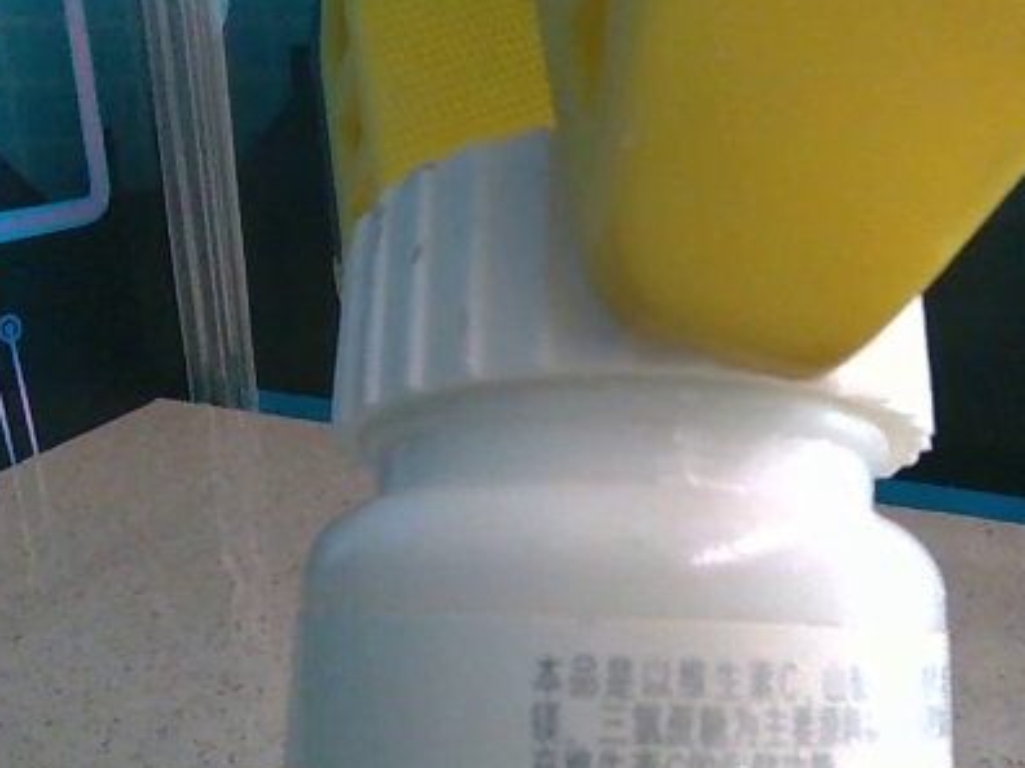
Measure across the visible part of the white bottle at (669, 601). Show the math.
Physical size ≈ 4.1 cm
Edges: (306, 601), (943, 601)
Size in the image = 943 − 306 = 637 px
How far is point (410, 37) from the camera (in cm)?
9.8
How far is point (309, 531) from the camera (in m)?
0.57
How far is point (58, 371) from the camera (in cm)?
67.0
